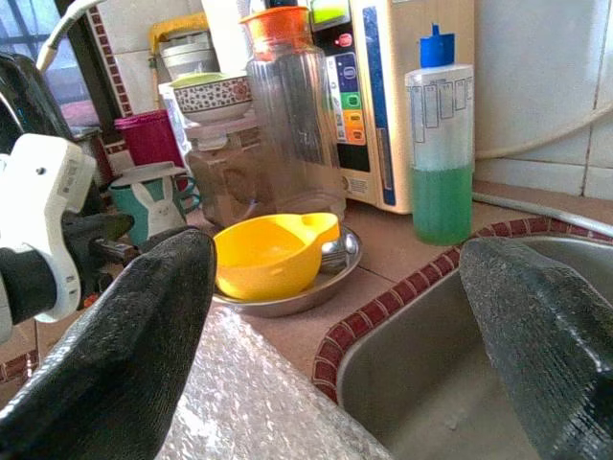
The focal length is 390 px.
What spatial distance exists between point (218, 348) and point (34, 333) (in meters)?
0.23

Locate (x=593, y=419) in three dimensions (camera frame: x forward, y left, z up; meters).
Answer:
(0.058, -0.043, -0.029)

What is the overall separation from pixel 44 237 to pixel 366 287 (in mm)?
247

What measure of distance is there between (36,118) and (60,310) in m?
0.23

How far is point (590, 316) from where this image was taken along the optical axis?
62 mm

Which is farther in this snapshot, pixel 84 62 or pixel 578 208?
pixel 84 62

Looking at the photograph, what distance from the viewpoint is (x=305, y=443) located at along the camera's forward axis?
0.640ft

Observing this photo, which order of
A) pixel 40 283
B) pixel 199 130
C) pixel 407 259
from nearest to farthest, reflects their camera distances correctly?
1. pixel 40 283
2. pixel 407 259
3. pixel 199 130

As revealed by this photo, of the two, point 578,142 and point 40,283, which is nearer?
point 40,283

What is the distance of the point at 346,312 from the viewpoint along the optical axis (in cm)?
32.0

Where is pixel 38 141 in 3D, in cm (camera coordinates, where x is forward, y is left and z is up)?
(23.1, 16.2, 5.1)

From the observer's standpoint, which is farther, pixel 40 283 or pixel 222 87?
pixel 222 87

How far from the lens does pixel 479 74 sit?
0.47 m

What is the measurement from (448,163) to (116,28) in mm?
727

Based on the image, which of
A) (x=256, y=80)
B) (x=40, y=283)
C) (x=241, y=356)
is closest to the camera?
(x=40, y=283)

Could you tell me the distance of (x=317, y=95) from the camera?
1.420 ft

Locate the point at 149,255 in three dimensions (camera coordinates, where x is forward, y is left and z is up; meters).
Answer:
(0.077, 0.031, -0.006)

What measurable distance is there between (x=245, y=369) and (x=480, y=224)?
0.981ft

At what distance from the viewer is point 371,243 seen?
417 millimetres

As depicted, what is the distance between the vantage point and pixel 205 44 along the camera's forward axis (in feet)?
2.49

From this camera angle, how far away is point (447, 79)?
32.7 cm

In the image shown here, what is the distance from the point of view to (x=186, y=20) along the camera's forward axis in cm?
72.9

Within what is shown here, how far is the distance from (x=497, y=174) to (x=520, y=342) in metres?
0.48
